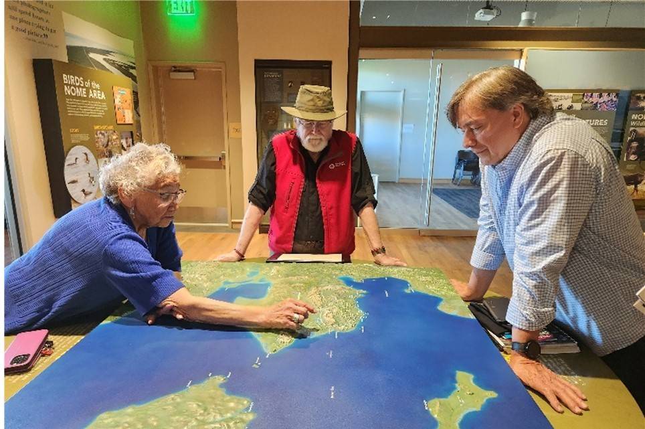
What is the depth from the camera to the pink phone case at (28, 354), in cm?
111.4
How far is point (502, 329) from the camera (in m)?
1.233
